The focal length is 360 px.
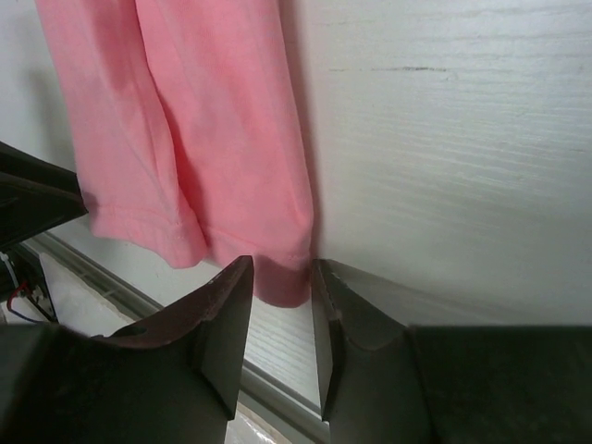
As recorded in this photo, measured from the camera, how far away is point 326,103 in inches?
4.91

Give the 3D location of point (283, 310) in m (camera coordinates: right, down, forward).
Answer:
(-0.006, 0.040, 0.174)

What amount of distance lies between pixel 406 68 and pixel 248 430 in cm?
22.0

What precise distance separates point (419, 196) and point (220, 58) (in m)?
0.093

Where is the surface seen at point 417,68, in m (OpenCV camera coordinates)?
(0.035, -0.045, 0.103)

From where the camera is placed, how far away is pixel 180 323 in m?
0.081

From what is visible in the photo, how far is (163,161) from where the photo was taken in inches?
7.20

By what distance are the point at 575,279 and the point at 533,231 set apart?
0.63 inches

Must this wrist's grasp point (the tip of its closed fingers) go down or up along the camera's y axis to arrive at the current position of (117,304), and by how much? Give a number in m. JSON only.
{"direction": "down", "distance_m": 0.049}

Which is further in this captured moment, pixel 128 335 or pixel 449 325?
pixel 449 325

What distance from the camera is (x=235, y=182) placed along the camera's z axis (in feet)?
0.529

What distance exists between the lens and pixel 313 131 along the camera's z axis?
0.433ft

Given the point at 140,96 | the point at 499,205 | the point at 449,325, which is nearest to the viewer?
the point at 499,205

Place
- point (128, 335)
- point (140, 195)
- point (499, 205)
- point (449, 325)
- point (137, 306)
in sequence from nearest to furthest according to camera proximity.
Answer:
point (128, 335) → point (499, 205) → point (449, 325) → point (140, 195) → point (137, 306)

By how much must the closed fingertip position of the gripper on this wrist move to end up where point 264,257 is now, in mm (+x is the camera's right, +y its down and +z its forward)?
(-8, -3, 12)

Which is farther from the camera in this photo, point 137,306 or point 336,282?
point 137,306

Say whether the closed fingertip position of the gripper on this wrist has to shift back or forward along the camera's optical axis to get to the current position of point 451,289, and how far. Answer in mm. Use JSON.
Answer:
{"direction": "back", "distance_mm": 32}

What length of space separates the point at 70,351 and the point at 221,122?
5.13 inches

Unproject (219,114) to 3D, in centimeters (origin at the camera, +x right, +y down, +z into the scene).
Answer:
(-3.2, -4.8, 15.2)

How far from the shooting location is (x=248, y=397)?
0.222 meters

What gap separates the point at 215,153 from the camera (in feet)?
0.537

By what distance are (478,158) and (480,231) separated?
21 millimetres

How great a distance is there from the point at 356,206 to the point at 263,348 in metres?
0.105

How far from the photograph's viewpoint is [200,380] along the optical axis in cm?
7.3

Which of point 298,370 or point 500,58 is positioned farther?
point 298,370

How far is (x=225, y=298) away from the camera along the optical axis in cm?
9.9

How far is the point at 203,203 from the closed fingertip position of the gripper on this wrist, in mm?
60
